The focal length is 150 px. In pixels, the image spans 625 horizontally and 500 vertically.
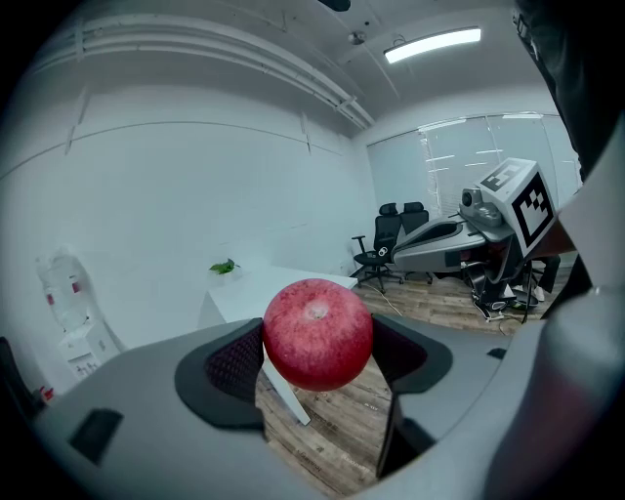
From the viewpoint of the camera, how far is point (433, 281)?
180.2cm

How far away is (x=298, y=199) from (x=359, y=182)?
1828 mm

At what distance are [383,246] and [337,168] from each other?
1465 mm

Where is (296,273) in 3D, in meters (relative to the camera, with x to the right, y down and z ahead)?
(-0.124, 0.182, 1.017)

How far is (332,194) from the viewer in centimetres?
211.4

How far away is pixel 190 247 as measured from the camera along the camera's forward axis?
88.4 cm

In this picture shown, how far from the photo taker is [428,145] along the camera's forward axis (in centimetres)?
182.5

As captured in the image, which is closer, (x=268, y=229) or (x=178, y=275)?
(x=178, y=275)

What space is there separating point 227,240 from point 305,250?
0.868 m

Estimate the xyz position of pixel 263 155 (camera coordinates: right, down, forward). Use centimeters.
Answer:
(-51.1, -92.8, 129.6)

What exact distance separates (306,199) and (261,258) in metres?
0.885

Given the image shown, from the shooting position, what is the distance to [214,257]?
1010mm

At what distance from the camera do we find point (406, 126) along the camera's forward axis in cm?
194.8

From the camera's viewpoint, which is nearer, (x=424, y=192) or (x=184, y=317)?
(x=184, y=317)

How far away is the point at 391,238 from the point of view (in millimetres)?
1769

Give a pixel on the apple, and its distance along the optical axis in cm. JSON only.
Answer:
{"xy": [317, 334], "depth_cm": 6.0}

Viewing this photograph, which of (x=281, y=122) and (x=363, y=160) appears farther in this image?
(x=363, y=160)

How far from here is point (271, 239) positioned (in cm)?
139.6
